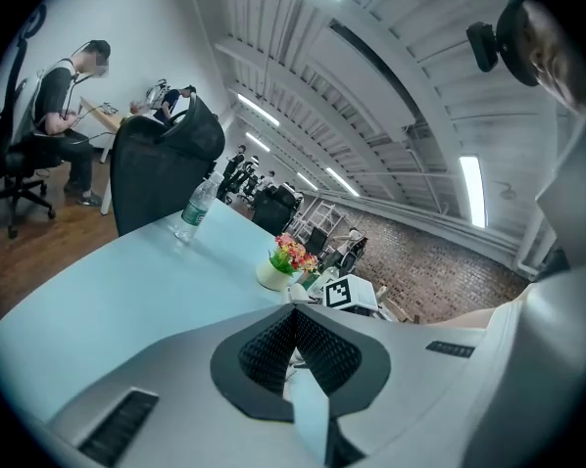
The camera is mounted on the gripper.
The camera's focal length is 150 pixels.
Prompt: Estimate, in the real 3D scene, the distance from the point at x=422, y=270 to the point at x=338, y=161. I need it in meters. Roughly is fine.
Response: 3.5 metres

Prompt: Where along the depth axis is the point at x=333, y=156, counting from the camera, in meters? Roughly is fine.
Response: 3.8 metres

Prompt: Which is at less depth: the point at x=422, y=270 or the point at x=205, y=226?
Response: the point at x=205, y=226

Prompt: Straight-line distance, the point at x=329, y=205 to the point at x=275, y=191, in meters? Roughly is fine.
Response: 4.0 metres

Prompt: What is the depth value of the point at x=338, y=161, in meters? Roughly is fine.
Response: 3.9 metres

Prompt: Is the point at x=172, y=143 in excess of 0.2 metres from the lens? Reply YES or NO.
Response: YES

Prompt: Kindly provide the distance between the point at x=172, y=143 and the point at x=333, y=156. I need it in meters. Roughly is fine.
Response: 4.3 metres

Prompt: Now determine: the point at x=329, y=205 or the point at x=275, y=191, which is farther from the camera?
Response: the point at x=329, y=205

